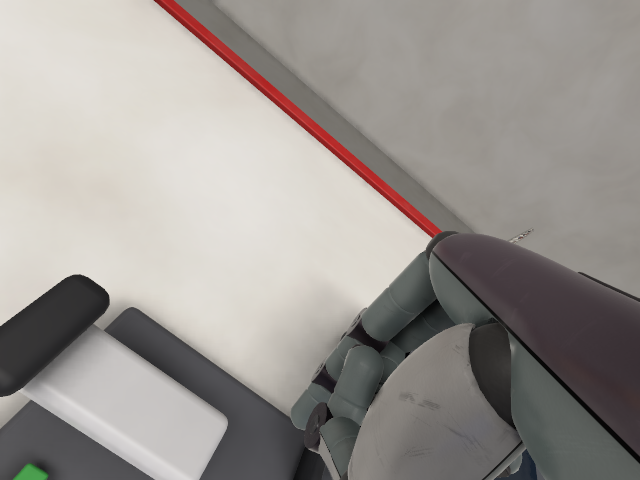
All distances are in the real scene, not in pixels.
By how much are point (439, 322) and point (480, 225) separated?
2.892 metres

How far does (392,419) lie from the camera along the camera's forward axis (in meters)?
0.082

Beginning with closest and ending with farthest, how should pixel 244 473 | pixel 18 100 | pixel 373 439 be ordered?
pixel 373 439
pixel 244 473
pixel 18 100

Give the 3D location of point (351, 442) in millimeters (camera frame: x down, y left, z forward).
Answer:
(64, -10, 112)

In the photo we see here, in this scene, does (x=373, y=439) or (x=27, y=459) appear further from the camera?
(x=27, y=459)

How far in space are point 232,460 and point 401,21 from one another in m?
2.495

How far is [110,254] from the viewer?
1.168ft

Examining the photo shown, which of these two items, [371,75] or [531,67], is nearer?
[531,67]

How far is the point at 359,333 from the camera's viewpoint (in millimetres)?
157

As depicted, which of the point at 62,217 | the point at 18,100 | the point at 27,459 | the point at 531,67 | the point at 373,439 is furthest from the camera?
the point at 531,67

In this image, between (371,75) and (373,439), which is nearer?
(373,439)

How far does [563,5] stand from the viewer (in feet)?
6.237

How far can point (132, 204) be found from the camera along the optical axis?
15.78 inches

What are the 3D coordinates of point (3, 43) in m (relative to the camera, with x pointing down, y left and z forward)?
(-0.234, 0.377, 0.424)

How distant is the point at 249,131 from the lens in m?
0.599

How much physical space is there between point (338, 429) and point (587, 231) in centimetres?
306.6

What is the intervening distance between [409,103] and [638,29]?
1.210 meters

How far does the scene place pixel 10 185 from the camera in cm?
34.0

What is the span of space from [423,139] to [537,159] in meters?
0.752

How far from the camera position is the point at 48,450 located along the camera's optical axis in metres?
0.236

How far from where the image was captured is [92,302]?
0.220 meters

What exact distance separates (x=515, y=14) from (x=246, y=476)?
8.243ft

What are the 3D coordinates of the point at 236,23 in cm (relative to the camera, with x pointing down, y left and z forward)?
(-153.2, 59.1, 251.9)
